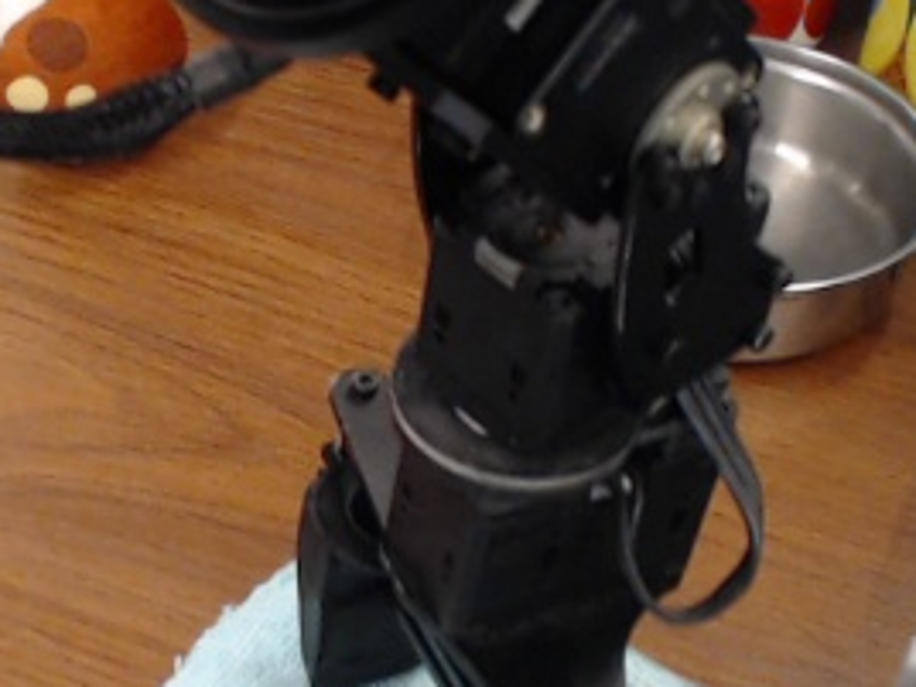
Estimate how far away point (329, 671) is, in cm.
41.6
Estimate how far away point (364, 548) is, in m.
0.390
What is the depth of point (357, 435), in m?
0.380
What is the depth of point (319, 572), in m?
0.393
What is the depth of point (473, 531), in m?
0.329
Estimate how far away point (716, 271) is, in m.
0.297
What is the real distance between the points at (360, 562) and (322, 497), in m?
0.015
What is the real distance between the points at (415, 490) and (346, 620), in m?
0.065
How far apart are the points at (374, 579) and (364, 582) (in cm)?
0.2
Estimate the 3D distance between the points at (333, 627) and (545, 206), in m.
0.125
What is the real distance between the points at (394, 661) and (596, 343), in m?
0.134
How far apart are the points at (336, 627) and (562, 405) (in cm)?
10.9
